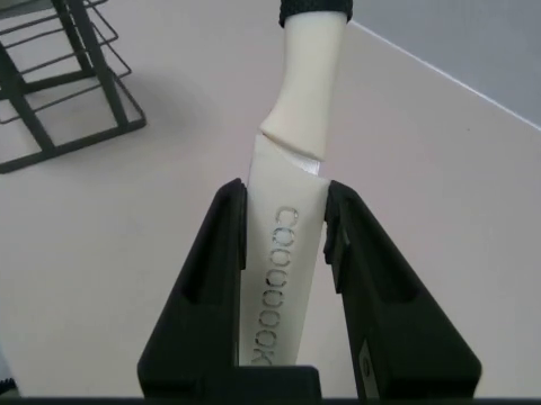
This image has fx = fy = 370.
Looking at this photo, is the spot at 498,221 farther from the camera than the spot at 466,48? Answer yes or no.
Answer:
No
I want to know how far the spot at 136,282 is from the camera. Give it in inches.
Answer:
12.5
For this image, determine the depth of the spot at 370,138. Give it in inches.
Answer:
17.2
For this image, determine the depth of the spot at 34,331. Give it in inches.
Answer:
11.1
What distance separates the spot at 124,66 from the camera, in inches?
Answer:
18.1
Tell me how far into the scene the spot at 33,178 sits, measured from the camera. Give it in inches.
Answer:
14.2
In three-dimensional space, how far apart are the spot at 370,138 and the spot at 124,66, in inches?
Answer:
12.6
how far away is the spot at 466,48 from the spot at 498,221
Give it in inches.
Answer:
10.5
